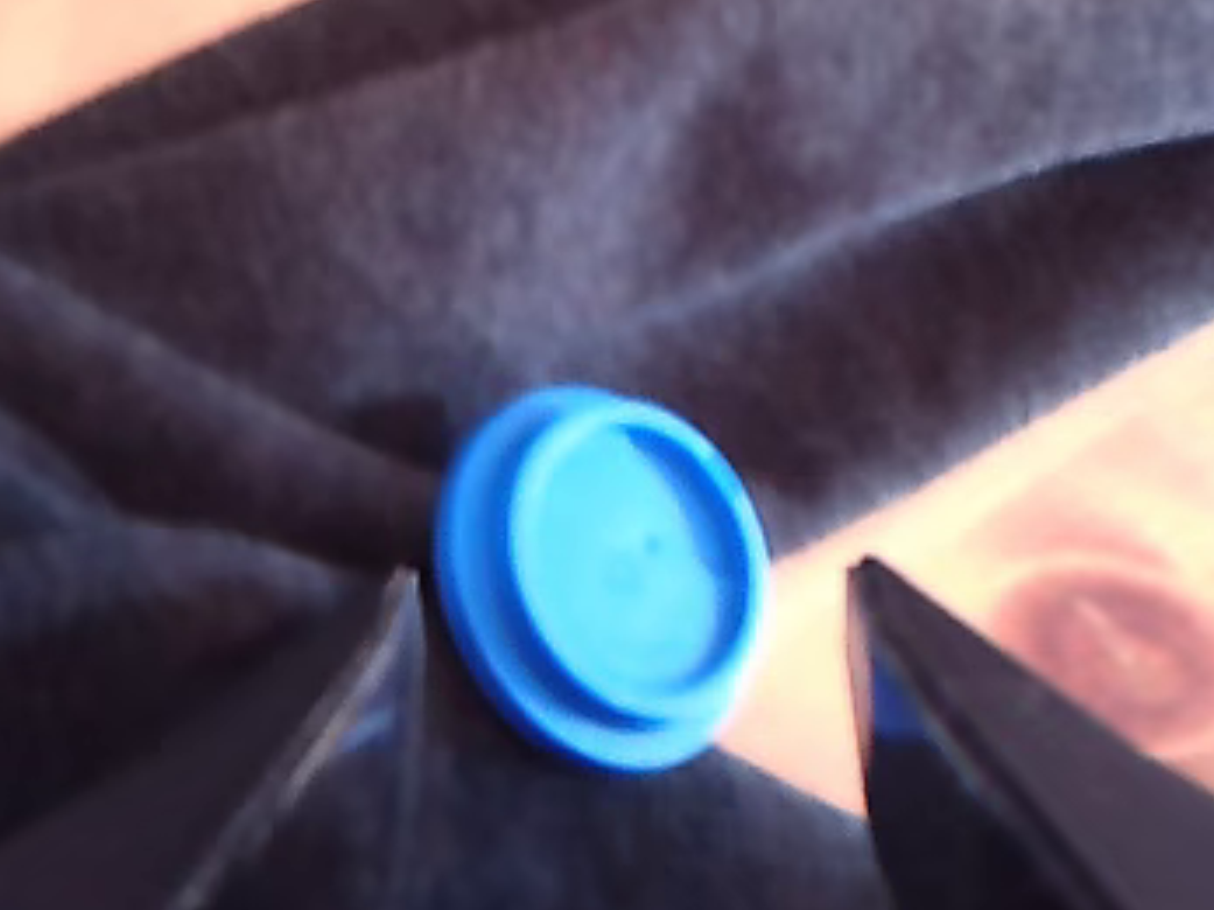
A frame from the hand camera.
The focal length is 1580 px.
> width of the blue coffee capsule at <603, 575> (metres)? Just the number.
0.031
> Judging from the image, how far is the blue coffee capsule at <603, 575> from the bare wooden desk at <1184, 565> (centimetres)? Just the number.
8.2
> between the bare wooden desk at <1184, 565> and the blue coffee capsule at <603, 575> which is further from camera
bare wooden desk
